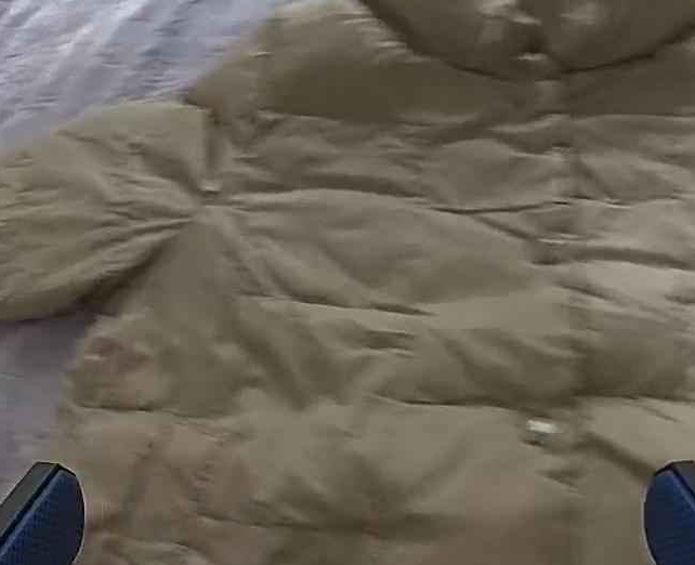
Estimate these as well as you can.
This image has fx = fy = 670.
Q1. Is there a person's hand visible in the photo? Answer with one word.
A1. No

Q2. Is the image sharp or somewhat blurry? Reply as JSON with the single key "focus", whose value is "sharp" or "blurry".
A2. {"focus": "blurry"}

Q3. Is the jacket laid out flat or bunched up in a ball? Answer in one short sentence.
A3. The jacket is laid out flat.

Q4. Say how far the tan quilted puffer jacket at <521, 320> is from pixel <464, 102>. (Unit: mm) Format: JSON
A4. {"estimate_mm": 158}

